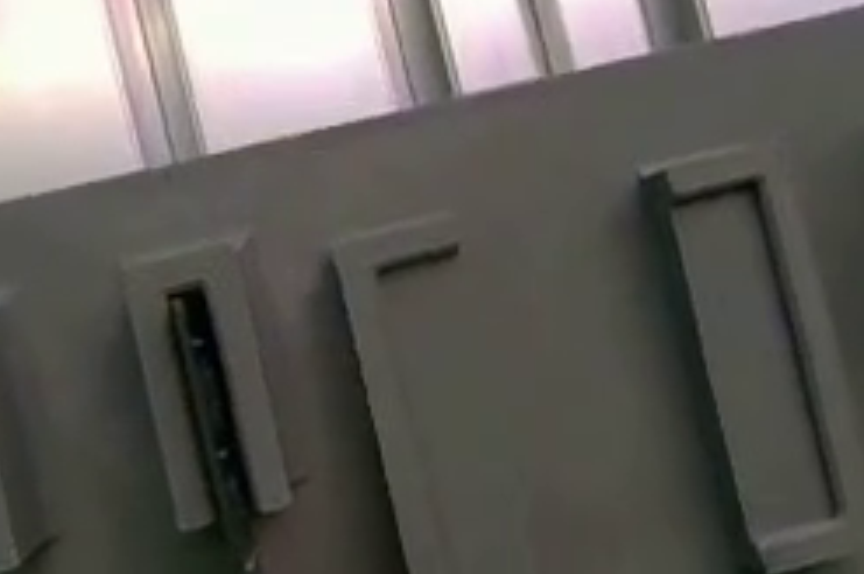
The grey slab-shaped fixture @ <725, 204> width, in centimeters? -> Approx. 2.0 centimeters.
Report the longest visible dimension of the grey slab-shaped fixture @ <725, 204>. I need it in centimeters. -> Approx. 5.9 centimeters.
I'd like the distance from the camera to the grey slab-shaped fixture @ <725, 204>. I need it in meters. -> Approx. 0.196 meters.
